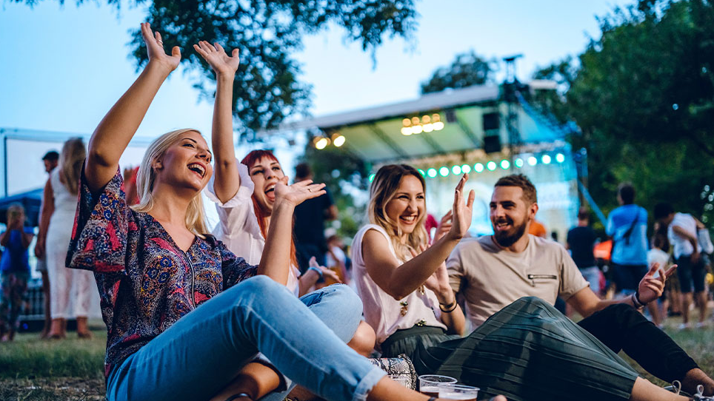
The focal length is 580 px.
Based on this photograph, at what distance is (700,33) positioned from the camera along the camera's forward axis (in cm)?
908

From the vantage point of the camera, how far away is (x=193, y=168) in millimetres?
2309

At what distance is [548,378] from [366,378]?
39.1 inches

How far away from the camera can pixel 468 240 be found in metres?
3.53

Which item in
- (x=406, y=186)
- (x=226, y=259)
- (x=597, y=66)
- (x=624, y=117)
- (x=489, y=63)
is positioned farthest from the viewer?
(x=489, y=63)

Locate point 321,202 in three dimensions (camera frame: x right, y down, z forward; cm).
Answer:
(-36, 2, 586)

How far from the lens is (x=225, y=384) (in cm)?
186

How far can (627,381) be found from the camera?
222 centimetres

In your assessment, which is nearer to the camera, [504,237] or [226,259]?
[226,259]

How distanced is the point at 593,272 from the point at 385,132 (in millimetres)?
9876

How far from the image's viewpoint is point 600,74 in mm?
16041

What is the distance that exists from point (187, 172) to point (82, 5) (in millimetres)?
2459

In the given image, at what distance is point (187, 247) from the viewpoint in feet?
7.33

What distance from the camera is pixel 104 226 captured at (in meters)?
1.86

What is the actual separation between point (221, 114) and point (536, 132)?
15479 millimetres

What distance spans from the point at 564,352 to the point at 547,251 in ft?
4.24

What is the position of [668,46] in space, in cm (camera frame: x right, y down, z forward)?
(522, -257, 976)

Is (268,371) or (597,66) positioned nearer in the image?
(268,371)

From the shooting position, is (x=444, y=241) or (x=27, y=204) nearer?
(x=444, y=241)

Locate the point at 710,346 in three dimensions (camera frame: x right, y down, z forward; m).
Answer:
(3.02, 1.25, 4.98)

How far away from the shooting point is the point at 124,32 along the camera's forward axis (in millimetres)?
4370

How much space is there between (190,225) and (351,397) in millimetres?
1086

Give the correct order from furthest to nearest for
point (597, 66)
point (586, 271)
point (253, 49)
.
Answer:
point (597, 66)
point (586, 271)
point (253, 49)
